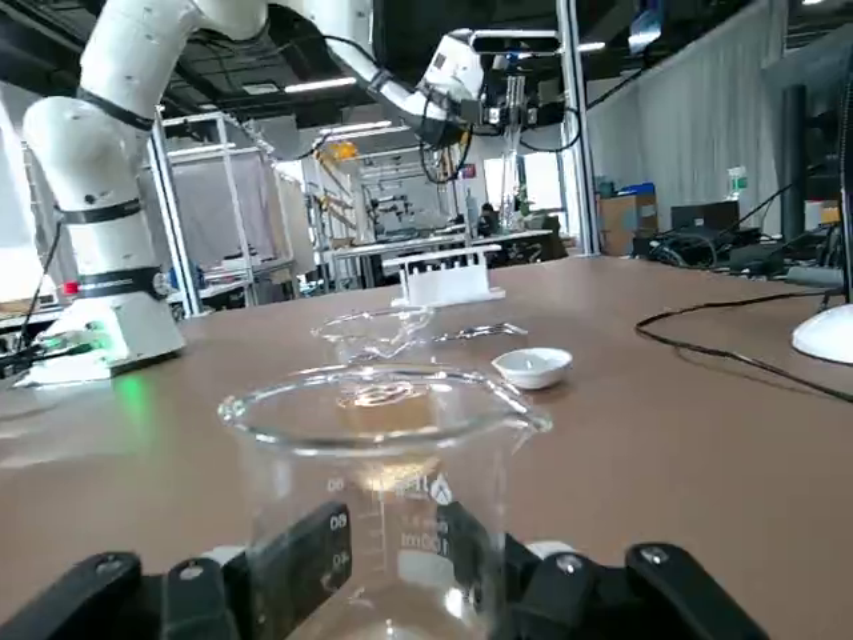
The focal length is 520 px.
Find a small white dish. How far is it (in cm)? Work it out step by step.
Location: (535, 370)
Edges: (496, 369), (568, 369)
Size in the image = 568 - 496 = 72 px
Real size ~ 6.0 cm
Distance from the camera = focal length * real size / size in the image = 520 * 6.0 / 72 = 43.3 cm
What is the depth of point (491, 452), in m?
0.116
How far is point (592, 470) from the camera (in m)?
0.302
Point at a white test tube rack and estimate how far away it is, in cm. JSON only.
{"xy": [440, 279], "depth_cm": 98.3}
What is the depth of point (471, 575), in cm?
10.0
